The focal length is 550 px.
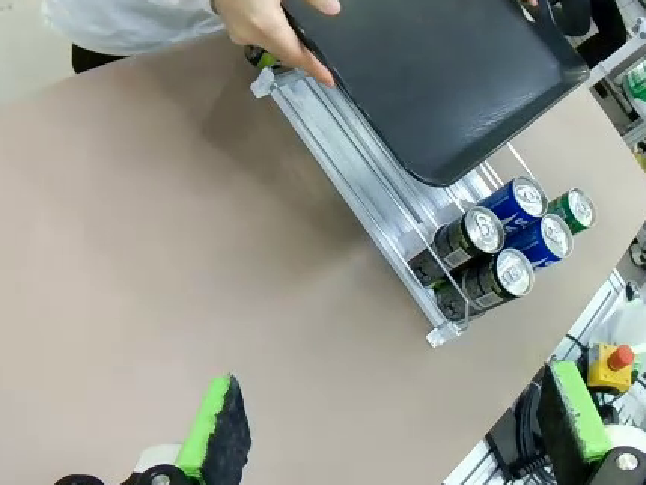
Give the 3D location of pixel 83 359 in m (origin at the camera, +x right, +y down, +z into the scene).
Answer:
(-0.218, 0.106, 0.456)

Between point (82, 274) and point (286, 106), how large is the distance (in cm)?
31.4

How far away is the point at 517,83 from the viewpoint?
1.883 feet

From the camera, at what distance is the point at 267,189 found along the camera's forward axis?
1.966ft

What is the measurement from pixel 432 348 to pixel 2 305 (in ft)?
1.510

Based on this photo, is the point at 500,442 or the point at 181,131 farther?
the point at 500,442

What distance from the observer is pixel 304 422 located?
0.522 m

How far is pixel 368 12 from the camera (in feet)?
1.673

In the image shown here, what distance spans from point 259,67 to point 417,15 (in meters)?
0.207

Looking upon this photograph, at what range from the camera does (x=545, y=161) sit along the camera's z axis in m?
0.839

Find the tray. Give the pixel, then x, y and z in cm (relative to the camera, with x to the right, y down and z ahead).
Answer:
(443, 57), at (12.3, -19.0, 53.2)

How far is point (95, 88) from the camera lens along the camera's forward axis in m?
0.553

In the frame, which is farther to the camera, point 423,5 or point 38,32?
point 38,32

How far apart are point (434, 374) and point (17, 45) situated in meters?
1.601

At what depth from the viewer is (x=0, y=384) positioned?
1.360ft

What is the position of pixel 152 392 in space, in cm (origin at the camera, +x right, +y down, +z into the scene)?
(-15.7, 13.7, 47.2)

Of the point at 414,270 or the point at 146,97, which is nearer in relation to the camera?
the point at 146,97

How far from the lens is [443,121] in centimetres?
49.6
